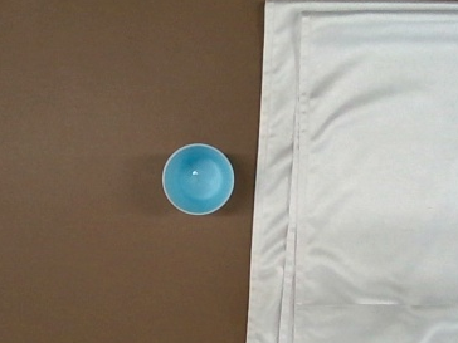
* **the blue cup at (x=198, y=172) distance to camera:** 23.5 inches
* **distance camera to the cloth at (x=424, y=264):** 23.5 inches
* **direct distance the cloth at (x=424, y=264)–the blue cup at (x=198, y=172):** 11.8 inches
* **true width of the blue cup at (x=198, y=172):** 3.3 inches
